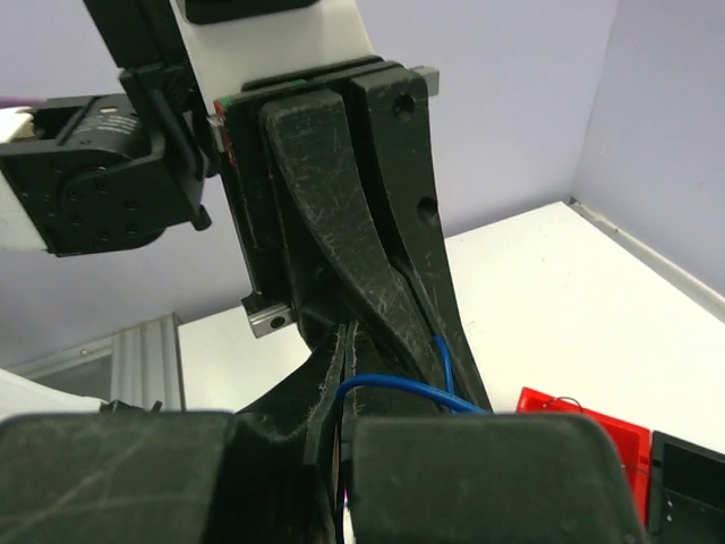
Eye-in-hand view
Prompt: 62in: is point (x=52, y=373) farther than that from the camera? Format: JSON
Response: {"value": false}

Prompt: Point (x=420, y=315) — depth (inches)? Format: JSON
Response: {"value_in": 5.6}

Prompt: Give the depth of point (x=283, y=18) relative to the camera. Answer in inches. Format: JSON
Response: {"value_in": 5.1}

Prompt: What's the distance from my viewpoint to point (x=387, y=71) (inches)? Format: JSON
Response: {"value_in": 5.5}

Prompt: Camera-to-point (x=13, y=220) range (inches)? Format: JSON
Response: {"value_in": 8.1}

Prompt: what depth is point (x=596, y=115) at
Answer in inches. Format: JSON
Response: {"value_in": 27.8}

